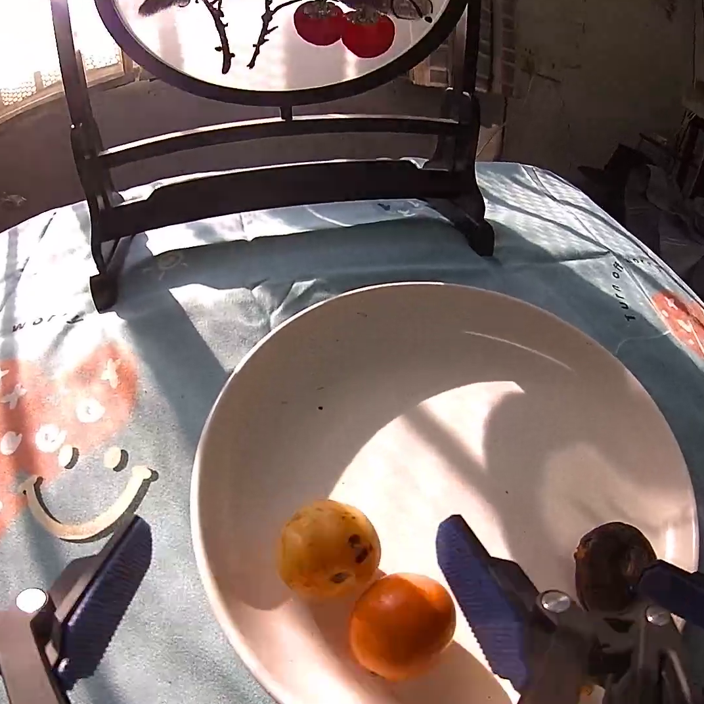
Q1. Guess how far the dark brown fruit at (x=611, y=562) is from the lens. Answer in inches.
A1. ~4.8 inches

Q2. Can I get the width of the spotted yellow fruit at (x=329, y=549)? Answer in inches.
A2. ~1.4 inches

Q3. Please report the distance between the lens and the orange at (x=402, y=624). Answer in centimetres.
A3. ~11.2 centimetres

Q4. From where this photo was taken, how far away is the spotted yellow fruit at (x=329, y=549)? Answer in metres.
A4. ~0.132 metres

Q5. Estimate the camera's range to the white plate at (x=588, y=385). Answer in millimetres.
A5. ~200 millimetres

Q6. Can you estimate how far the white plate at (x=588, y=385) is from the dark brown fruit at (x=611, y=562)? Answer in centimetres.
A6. ~12.0 centimetres

